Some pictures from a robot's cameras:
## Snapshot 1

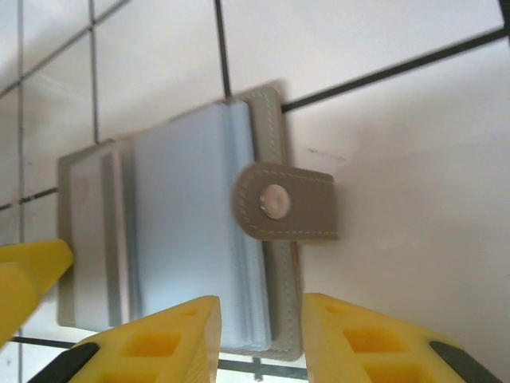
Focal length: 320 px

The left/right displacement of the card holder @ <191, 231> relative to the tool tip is 2.9 centimetres to the left.
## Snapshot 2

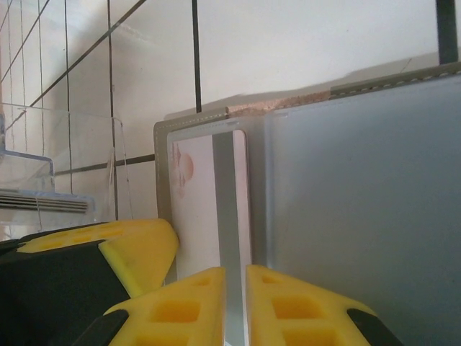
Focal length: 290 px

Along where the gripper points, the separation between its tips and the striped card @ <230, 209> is 2.7 centimetres.
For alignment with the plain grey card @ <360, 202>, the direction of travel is right.
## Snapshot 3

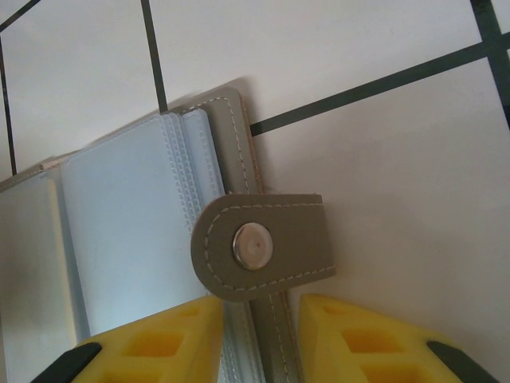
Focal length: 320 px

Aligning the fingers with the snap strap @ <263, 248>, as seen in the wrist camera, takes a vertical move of 3.4 centimetres up.
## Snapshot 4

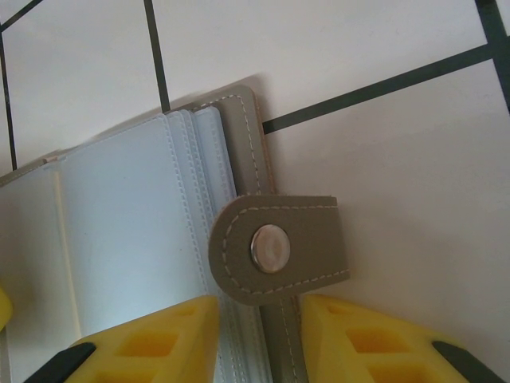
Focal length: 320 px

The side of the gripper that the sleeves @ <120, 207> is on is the left.
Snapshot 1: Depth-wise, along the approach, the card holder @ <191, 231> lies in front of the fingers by 4.3 centimetres.
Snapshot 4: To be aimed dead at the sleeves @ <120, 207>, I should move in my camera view up.
